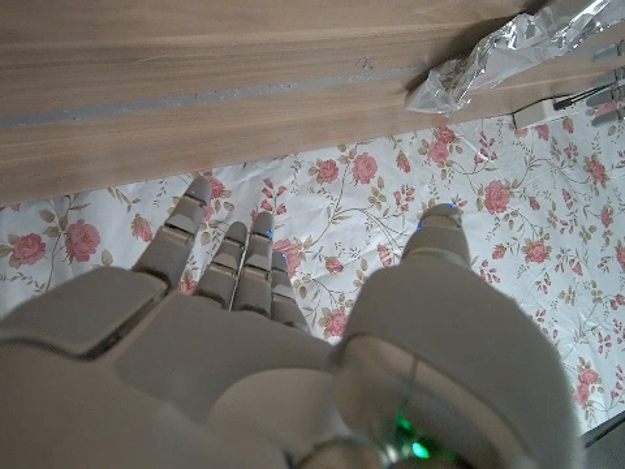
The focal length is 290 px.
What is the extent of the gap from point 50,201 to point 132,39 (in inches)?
16.68

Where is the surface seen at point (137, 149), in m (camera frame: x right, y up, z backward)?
(-0.232, 0.104, -0.362)

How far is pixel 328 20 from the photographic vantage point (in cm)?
24.9

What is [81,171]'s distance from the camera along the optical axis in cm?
37.5

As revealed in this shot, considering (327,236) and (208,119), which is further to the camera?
(327,236)

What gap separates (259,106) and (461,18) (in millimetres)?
224

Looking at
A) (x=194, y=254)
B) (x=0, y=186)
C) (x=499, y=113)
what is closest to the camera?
(x=0, y=186)

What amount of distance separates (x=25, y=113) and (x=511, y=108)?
957 mm

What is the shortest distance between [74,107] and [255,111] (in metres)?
0.192

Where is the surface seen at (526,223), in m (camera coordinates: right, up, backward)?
(0.557, 0.025, -0.833)

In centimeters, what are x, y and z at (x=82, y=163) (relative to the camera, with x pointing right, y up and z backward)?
(-30.3, 8.6, -35.3)

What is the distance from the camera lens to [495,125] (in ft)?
2.712

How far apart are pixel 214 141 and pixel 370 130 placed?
0.331 m

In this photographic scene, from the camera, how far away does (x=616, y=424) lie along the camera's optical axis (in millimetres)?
1710

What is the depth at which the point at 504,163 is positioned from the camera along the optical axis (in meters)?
0.827

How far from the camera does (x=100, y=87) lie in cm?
23.1

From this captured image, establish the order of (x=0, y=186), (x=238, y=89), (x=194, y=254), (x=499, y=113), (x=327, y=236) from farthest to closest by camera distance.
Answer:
(x=499, y=113)
(x=327, y=236)
(x=194, y=254)
(x=0, y=186)
(x=238, y=89)

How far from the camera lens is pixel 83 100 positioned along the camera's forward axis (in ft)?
0.786

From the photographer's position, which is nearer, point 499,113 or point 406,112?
point 406,112

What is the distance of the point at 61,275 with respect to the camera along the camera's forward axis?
45.7cm

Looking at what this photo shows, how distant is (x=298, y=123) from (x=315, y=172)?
19.4cm

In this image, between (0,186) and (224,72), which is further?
(0,186)

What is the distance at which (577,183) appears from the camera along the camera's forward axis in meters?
0.908
